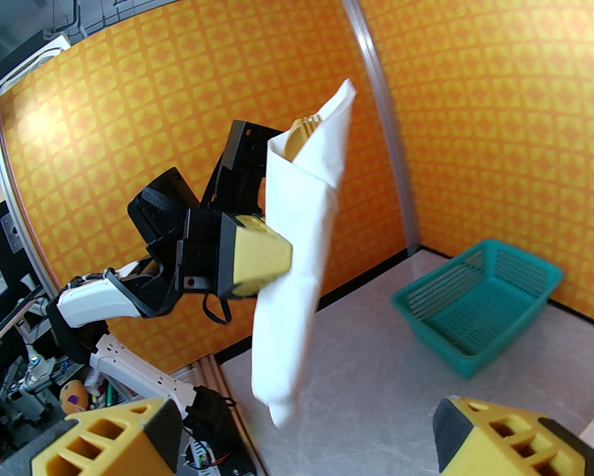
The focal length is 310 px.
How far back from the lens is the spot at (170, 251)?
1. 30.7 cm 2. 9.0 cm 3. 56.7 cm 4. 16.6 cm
1
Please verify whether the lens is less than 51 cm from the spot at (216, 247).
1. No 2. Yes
2
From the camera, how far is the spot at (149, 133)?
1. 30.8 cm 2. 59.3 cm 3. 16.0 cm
2
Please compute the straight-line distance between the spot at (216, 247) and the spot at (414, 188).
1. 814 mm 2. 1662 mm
1
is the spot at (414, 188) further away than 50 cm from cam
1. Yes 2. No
1
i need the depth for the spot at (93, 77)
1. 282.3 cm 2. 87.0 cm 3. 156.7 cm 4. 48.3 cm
4
